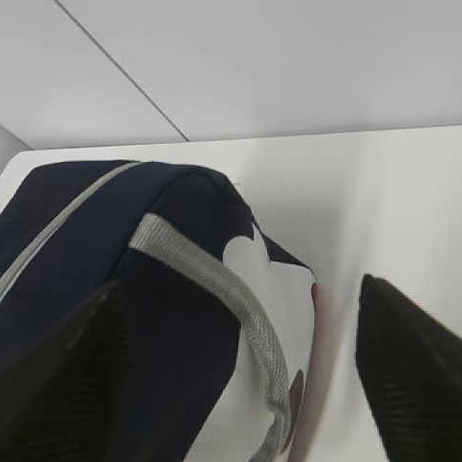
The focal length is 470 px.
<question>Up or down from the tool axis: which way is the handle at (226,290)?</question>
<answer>down</answer>
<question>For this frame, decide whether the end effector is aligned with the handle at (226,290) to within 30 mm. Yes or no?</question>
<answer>no</answer>
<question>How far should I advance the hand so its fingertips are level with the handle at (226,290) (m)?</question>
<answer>0.094 m</answer>
